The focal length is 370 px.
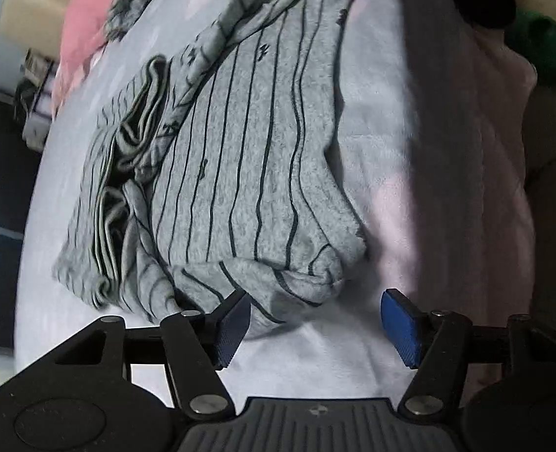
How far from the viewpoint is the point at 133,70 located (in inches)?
19.17

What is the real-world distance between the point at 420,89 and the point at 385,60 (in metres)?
0.027

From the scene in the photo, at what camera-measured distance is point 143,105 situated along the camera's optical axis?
362 mm

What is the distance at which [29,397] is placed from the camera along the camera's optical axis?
5.6cm

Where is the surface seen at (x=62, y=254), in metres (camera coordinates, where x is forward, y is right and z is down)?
(0.454, -0.307, 0.042)

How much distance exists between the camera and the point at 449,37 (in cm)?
23.6

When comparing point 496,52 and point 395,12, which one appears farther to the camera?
point 496,52

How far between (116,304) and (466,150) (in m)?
0.319

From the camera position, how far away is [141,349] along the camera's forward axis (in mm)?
90

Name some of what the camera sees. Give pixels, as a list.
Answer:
- bed [365, 137]

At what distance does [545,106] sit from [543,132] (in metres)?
0.052

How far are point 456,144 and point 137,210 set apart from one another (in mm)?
259

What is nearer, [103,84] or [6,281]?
[103,84]

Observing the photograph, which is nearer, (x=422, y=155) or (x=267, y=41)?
(x=422, y=155)

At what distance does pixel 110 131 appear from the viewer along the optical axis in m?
0.411

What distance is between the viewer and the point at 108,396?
61mm

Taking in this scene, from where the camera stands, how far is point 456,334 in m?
0.082

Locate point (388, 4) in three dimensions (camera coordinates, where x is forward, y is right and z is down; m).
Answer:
(0.206, 0.071, -0.149)
